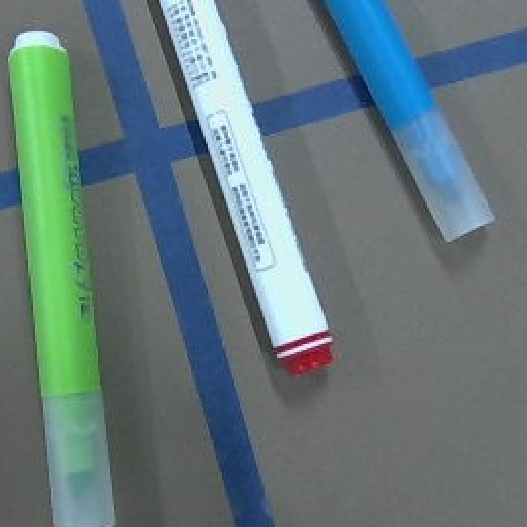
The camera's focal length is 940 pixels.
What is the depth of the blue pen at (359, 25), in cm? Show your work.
Physical span ≈ 1.4 cm
Opposite edges: (342, 35), (387, 12)
Span in pixels = √((387 - 342)² + (35 - 12)²) = 51 px
Distance from the camera = focal length · physical span / span in pixels = 940 · 1.4 / 51 = 25.8 cm
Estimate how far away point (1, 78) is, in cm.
26.3
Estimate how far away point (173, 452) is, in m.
0.25
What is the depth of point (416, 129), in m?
0.26
